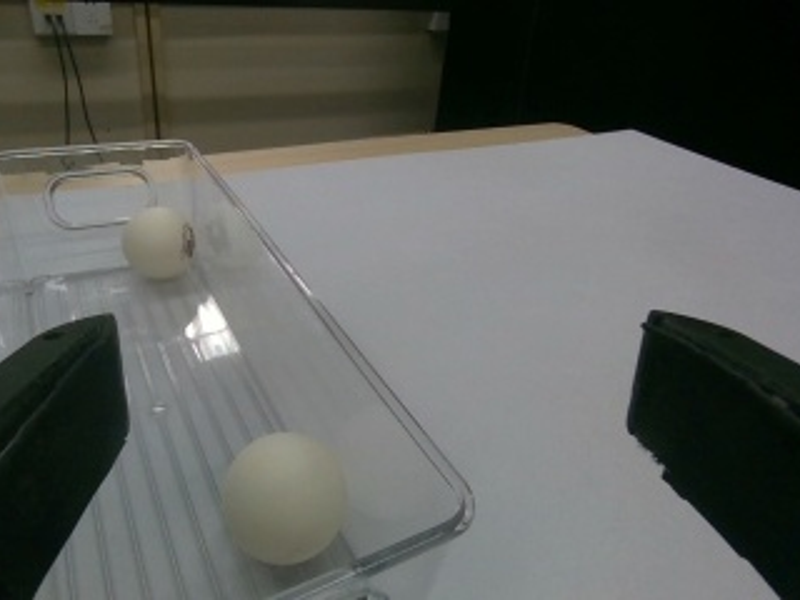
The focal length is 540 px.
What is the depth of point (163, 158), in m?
0.298
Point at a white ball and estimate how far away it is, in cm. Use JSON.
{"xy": [283, 486], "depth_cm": 16.2}
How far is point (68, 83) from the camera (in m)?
1.338
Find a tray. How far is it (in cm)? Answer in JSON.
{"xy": [246, 368], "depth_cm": 26.0}
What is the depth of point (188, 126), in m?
1.540
